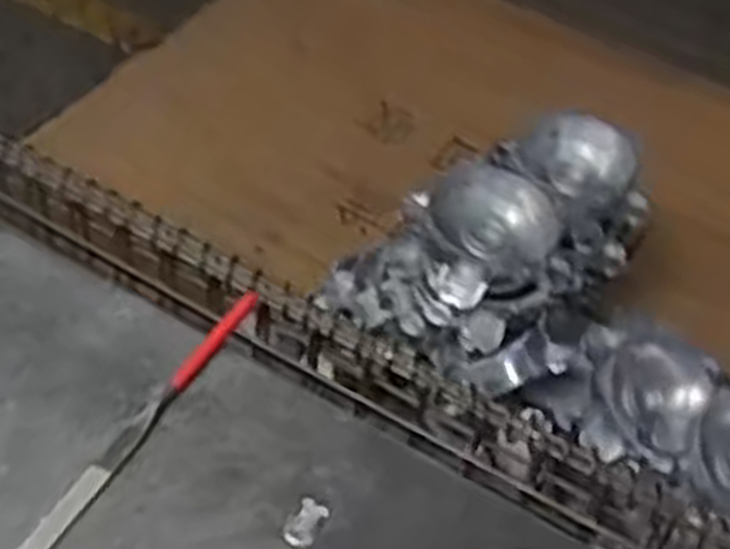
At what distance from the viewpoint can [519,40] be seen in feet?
5.826

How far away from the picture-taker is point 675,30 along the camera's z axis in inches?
73.75

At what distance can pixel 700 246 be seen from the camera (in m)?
1.454

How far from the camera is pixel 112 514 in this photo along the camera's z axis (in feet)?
1.465

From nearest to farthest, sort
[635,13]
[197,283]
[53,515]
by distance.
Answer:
[53,515]
[197,283]
[635,13]

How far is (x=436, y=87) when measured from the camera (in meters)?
1.748

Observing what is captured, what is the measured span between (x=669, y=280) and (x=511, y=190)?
44.1 cm

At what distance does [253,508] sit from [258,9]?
1.343m

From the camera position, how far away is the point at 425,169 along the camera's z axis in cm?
164.3

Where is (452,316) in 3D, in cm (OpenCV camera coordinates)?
(8.2, 3.9, 103.6)

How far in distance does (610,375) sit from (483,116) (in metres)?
0.755

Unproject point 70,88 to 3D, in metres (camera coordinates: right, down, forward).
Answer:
(-0.460, -0.291, 1.718)

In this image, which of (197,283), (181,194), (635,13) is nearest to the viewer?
(197,283)

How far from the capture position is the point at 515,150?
1186mm

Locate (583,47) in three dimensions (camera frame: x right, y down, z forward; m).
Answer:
(0.366, -0.380, 1.824)

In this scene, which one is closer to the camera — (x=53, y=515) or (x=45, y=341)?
(x=53, y=515)

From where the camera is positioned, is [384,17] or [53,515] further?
[384,17]

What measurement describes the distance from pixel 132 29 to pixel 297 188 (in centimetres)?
41.6

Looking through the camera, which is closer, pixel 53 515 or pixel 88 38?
pixel 53 515

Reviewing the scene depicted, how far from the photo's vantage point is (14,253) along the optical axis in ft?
1.765

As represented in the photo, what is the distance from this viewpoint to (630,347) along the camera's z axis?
1.151 metres

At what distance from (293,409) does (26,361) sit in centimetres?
12.2

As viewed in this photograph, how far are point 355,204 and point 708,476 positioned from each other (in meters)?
0.622
